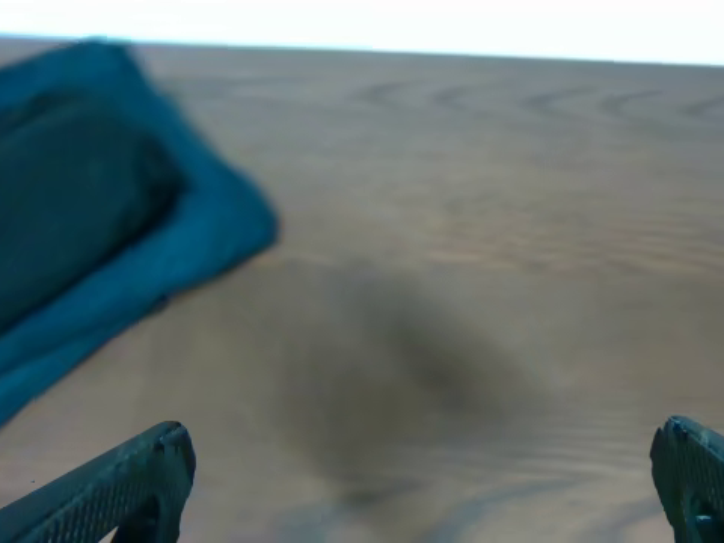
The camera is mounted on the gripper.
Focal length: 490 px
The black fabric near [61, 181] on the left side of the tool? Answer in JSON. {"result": true}
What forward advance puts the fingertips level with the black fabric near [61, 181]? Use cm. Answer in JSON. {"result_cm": 22.6}
